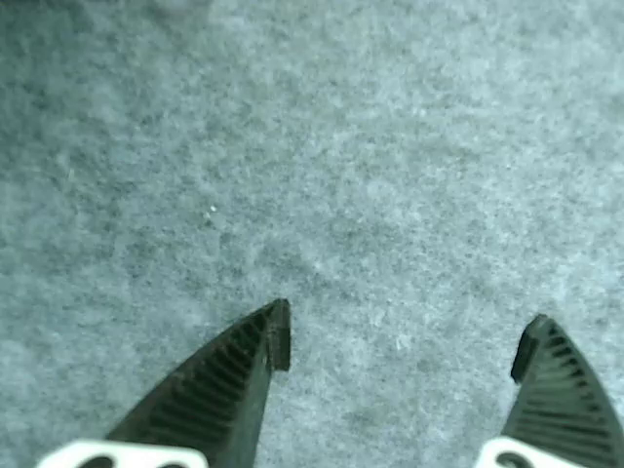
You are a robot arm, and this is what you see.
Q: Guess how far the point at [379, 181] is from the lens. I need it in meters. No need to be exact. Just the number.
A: 0.13
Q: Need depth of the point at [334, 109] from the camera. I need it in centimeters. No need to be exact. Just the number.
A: 13
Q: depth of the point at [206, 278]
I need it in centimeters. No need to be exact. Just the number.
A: 13
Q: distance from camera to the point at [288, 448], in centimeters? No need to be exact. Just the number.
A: 13
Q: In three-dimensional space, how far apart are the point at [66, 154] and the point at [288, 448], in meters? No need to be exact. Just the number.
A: 0.11
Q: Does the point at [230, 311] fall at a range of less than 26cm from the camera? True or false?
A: True
